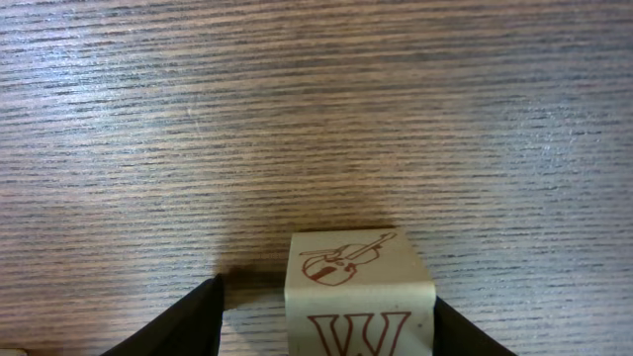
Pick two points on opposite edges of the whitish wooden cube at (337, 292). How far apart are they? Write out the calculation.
Actual size ≈ 3.2 cm
Edge pixels: (285, 292), (434, 292)
Size in the image = 434 - 285 = 149 px
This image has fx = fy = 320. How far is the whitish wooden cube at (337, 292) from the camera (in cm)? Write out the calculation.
Depth = focal length · actual size / size in the image = 320 · 3.2 / 149 = 6.9 cm
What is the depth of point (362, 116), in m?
0.084
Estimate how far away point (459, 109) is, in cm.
8.3
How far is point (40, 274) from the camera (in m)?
0.096
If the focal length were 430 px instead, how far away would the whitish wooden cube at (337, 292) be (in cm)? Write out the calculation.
Depth = focal length · actual size / size in the image = 430 · 3.2 / 149 = 9.2 cm
